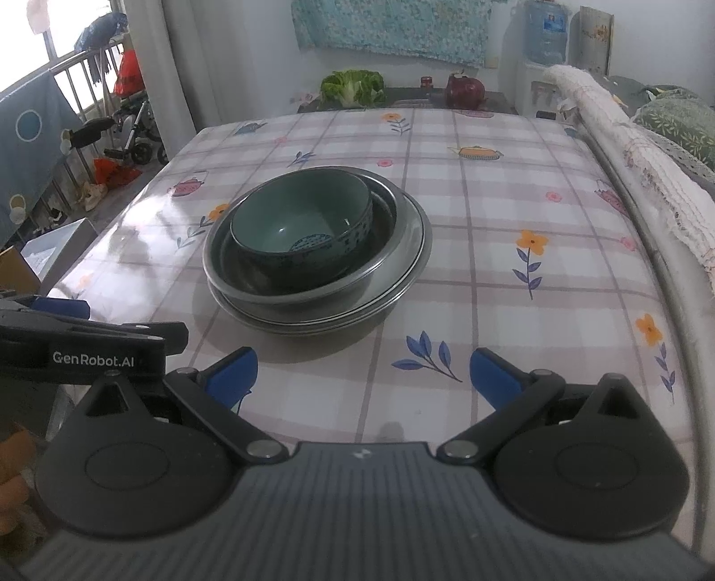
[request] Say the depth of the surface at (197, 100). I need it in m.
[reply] 1.516 m.
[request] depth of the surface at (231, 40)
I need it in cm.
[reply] 144.6 cm.
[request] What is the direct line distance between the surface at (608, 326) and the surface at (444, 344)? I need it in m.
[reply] 0.157 m.
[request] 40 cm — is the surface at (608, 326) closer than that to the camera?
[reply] Yes.
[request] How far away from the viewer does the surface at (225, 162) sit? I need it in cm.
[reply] 52.1 cm.
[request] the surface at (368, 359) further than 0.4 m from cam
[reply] No.
